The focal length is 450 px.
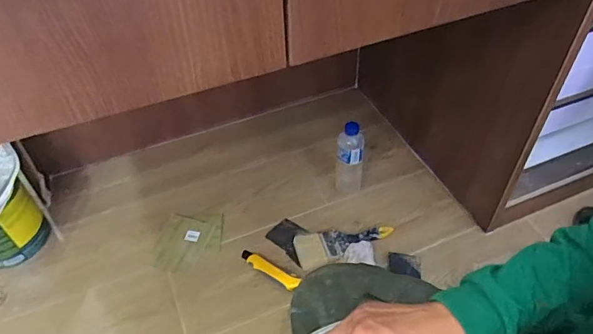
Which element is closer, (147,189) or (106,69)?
(106,69)

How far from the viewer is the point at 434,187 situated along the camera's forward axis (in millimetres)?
1168

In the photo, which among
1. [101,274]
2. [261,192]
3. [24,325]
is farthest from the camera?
[261,192]

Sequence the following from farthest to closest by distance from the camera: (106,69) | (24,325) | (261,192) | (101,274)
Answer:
1. (261,192)
2. (101,274)
3. (24,325)
4. (106,69)

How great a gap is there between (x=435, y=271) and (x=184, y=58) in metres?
0.757

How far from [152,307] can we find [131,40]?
68.1 centimetres

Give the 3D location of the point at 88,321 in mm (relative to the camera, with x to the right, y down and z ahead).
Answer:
(-424, 316, 925)

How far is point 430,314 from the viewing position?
408 millimetres

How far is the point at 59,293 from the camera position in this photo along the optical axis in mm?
975

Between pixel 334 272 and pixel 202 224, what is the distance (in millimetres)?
435

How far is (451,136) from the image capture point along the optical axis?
37.09 inches

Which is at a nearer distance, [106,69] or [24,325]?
[106,69]

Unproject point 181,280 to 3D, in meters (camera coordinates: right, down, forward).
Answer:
(-0.251, 0.248, 0.991)

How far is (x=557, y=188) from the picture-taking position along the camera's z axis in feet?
3.524

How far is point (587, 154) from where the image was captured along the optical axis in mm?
1111

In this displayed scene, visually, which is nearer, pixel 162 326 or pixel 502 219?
pixel 162 326

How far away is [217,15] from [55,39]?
147 millimetres

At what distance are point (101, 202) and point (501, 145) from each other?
957 mm

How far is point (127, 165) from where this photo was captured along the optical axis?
1.220 m

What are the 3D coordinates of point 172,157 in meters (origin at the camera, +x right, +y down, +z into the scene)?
(-0.344, -0.027, 1.262)

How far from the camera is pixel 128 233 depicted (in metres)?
1.103

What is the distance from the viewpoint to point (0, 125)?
16.89 inches

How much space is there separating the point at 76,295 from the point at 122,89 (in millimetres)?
696
